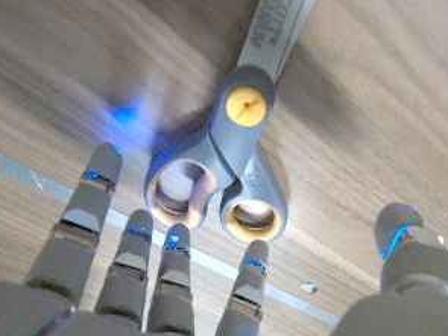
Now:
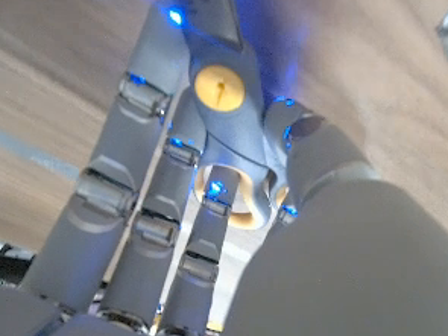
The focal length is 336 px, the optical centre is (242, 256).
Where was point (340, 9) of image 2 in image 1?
out of view
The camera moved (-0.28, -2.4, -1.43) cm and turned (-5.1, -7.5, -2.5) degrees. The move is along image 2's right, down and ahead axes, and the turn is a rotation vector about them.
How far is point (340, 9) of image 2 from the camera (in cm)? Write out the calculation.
Same point in image 1: out of view, so can't triangulate
Depth by eye ≈ 9.8 cm
